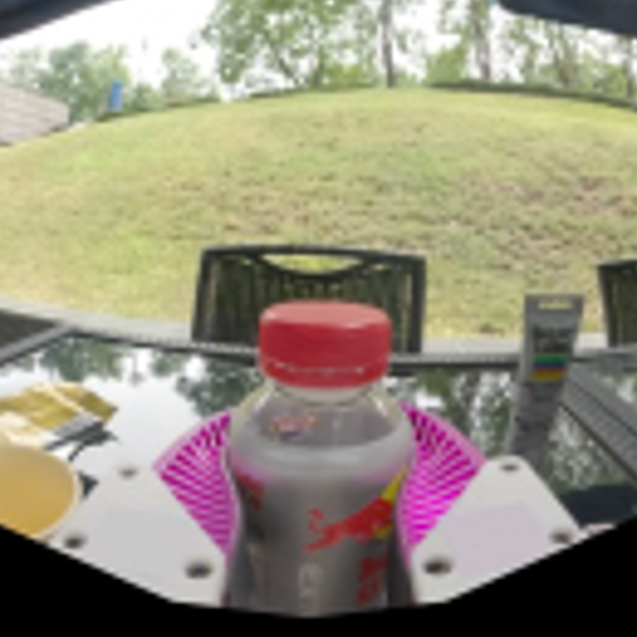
- pixel (325, 173) distance to camera: 3.38 m
- Distance (pixel (477, 374), pixel (17, 247)): 3.99 m
- pixel (80, 188) compared to pixel (619, 213), nearer: Pixel (619, 213)
- pixel (477, 374) range from camera: 0.59 m
- pixel (61, 291) distance from viewpoint: 2.91 m
- est. distance pixel (144, 257) to pixel (325, 173): 1.61 m
- pixel (619, 213) / pixel (61, 291) distance: 4.69 m
